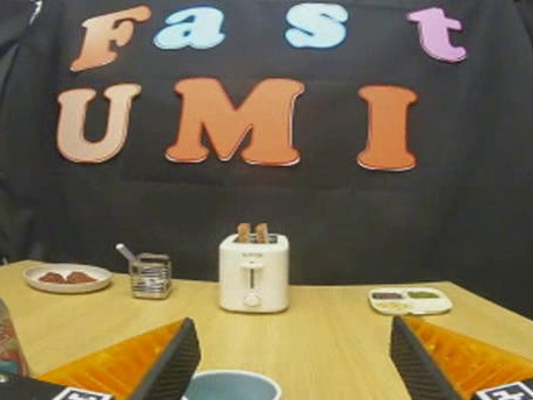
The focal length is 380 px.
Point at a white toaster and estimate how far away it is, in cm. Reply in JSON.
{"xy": [253, 262], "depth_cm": 64.1}
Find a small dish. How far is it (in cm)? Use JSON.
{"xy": [42, 271], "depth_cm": 74.4}
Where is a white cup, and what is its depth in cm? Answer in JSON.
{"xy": [232, 399], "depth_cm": 28.2}
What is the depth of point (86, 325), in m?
0.514
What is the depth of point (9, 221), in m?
0.940
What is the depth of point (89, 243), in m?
0.960
